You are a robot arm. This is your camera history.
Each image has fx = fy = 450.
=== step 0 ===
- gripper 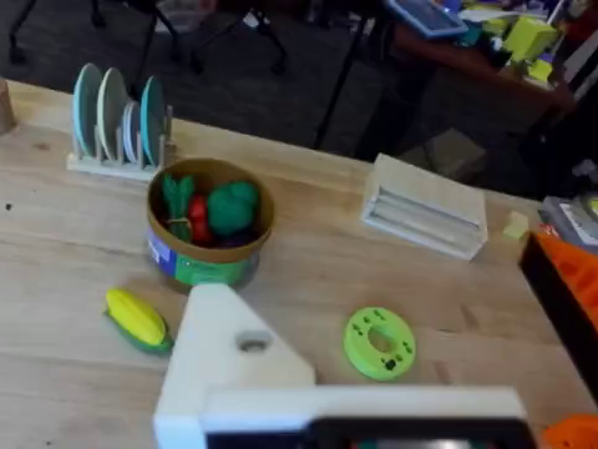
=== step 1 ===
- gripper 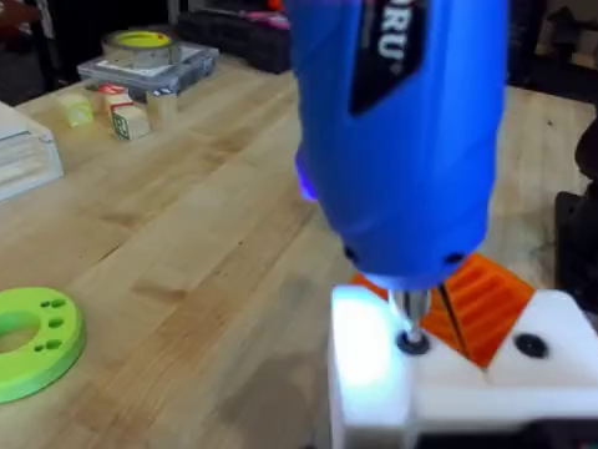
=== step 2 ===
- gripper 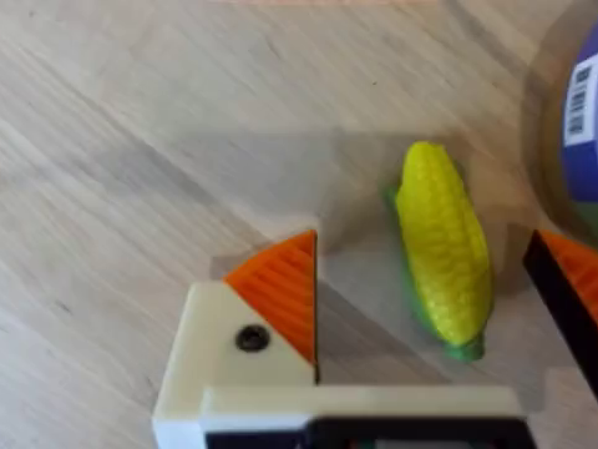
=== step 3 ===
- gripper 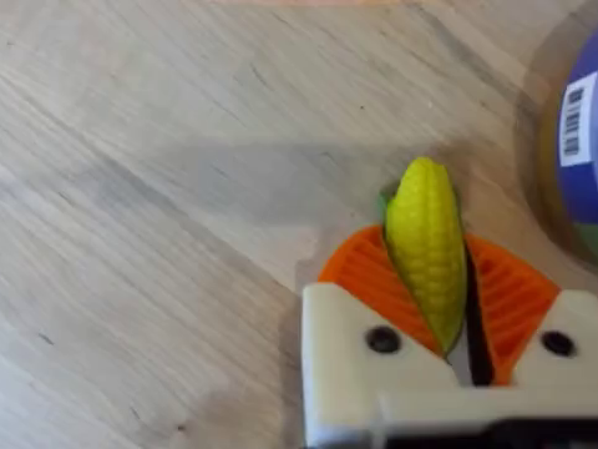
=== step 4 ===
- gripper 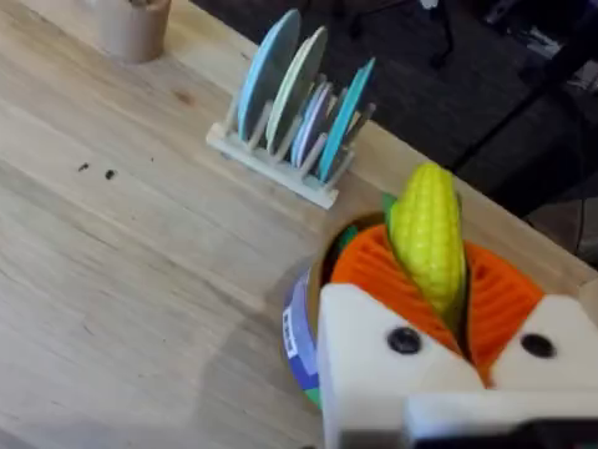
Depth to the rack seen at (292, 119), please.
about 0.365 meters
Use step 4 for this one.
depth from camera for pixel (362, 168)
about 0.469 meters
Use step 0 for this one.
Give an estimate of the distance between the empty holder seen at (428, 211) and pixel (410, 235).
about 0.044 meters
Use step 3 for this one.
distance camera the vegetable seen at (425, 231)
about 0.190 meters
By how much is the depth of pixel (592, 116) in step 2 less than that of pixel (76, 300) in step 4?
0.141 meters
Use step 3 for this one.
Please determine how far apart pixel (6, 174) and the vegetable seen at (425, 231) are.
about 0.177 meters
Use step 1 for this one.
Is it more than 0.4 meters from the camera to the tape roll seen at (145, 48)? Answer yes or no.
yes
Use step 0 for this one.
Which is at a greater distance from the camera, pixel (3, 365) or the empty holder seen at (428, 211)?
the empty holder seen at (428, 211)
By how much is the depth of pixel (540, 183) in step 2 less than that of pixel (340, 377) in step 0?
0.294 meters
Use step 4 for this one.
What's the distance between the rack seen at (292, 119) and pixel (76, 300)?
about 0.204 meters
